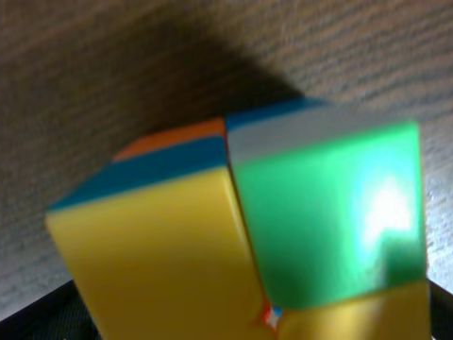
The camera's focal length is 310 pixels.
<question>where's the multicoloured puzzle cube at (241,232) from the tool tip, lateral vertical and depth</question>
<answer>right by 0 inches, up by 2 inches and back by 2 inches</answer>
